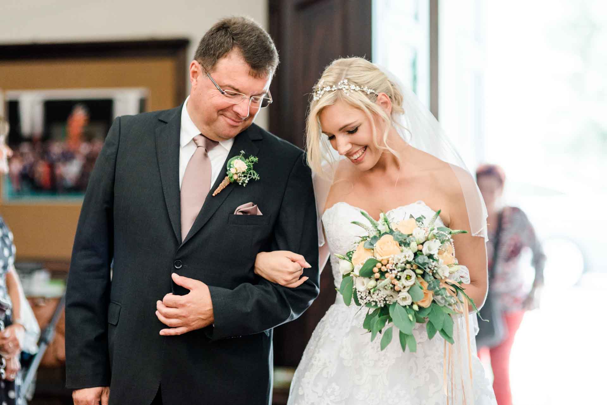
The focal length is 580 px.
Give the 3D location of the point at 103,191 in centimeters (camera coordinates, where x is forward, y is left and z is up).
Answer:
(192, 66, 4)

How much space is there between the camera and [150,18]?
4297 mm

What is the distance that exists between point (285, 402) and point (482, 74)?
4.83 m

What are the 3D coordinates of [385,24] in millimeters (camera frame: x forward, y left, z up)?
(3580, -504, 1099)

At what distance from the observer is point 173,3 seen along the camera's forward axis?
168 inches

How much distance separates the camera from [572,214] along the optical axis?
7.29 m

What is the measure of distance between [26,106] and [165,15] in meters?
1.30

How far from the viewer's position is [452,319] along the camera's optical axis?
6.05 ft

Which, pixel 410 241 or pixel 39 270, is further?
pixel 39 270

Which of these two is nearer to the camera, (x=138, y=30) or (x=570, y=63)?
(x=138, y=30)

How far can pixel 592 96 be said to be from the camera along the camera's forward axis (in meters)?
7.71

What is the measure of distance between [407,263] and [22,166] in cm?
374

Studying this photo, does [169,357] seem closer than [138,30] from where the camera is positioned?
Yes

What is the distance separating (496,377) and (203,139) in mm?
2996

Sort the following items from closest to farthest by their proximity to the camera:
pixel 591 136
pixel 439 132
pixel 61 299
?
pixel 439 132 < pixel 61 299 < pixel 591 136

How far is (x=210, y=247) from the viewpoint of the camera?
6.14ft

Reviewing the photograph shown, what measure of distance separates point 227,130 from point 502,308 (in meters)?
2.81

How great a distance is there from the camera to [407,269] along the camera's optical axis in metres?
1.69

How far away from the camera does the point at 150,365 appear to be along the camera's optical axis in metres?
1.85

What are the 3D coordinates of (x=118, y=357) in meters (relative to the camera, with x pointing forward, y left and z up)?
(1.87, 0.60, -0.50)

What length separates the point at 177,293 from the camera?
1869mm

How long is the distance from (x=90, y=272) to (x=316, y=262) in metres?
0.76

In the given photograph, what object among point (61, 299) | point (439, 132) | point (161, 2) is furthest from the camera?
point (161, 2)
